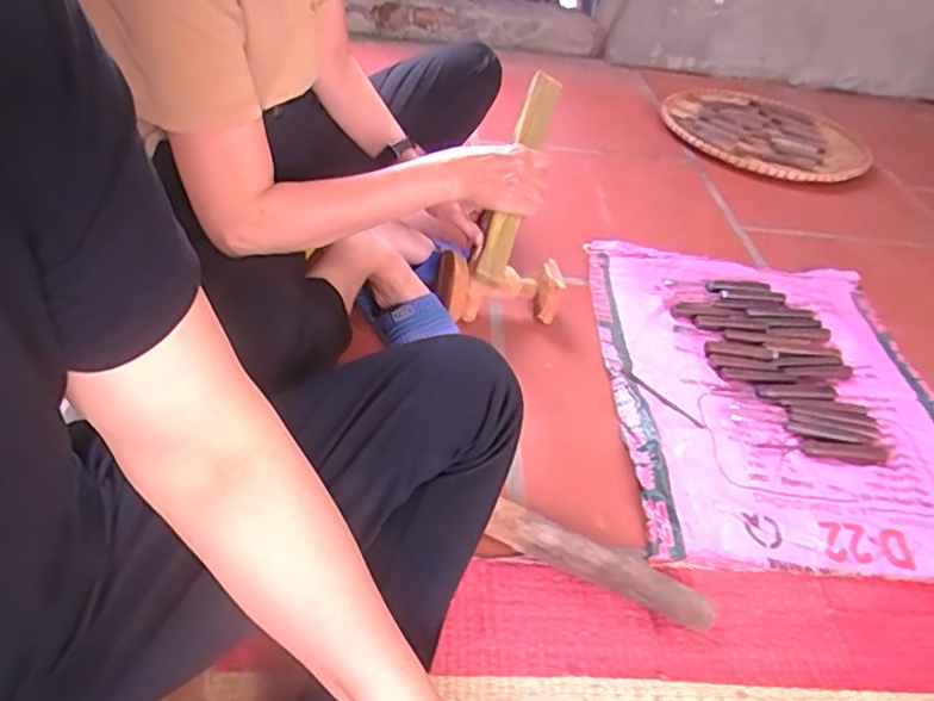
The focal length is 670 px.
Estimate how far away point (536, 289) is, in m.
0.943
